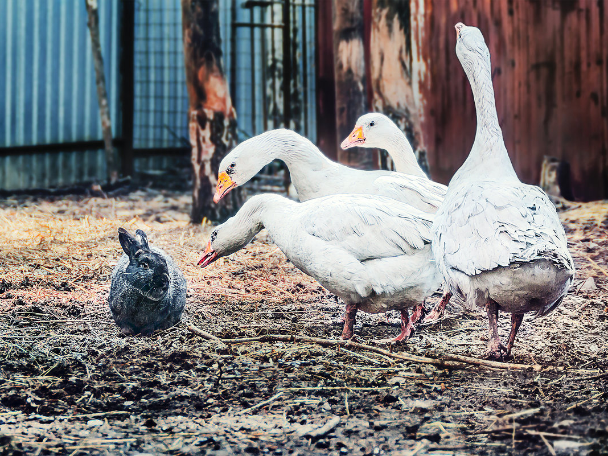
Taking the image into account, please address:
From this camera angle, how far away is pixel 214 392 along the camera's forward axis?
3232 millimetres

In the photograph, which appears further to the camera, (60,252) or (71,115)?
(71,115)

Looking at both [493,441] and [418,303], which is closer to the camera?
[493,441]

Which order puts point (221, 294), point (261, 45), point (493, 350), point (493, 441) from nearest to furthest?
1. point (493, 441)
2. point (493, 350)
3. point (221, 294)
4. point (261, 45)

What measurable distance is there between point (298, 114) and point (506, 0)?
3.31 m

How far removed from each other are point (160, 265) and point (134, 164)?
281 inches

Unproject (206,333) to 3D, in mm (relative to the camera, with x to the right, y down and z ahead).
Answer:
(-566, 613, 4023)

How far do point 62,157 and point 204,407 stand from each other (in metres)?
7.92

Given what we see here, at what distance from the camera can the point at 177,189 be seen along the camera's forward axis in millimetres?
9772

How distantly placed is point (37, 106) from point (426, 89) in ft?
18.7

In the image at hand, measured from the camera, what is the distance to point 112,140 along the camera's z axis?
10396mm

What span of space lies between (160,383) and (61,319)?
1260 mm

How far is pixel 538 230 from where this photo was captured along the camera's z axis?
10.7 ft

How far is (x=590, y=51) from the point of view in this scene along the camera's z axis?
24.7ft

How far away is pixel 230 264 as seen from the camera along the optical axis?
5656 mm

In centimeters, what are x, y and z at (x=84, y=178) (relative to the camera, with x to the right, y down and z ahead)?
(-330, -74, 1042)

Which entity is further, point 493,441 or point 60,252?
point 60,252

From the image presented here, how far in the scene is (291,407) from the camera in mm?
3058

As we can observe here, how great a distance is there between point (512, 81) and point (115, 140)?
5.88 meters

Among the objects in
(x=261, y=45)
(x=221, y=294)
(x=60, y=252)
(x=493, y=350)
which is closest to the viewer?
(x=493, y=350)

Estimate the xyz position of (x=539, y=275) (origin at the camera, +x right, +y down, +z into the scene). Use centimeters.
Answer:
(108, 22, 320)

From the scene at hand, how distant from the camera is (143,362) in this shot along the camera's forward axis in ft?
11.9

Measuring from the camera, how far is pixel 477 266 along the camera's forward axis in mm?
3266
